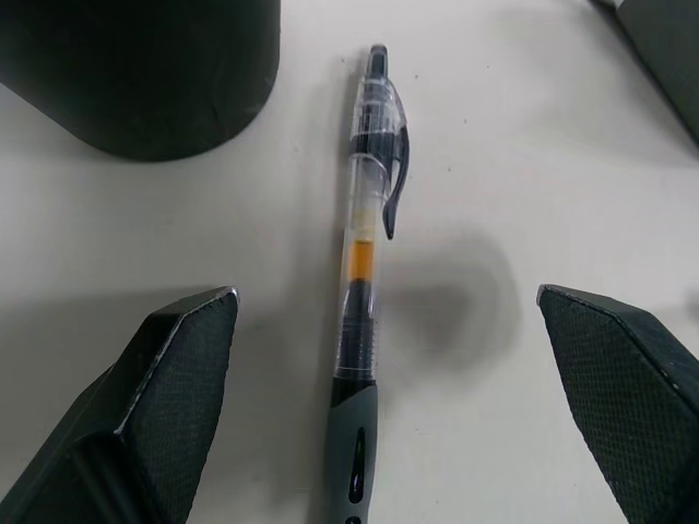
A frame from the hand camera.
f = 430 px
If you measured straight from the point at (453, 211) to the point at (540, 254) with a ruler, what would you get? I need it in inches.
roughly 1.0 in
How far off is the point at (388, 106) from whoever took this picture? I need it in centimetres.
roughly 11.6 cm
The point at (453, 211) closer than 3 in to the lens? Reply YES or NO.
NO
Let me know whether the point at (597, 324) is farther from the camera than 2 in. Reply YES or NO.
YES
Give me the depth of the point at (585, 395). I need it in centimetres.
roughly 8.1 cm
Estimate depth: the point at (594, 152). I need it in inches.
roughly 4.9 in
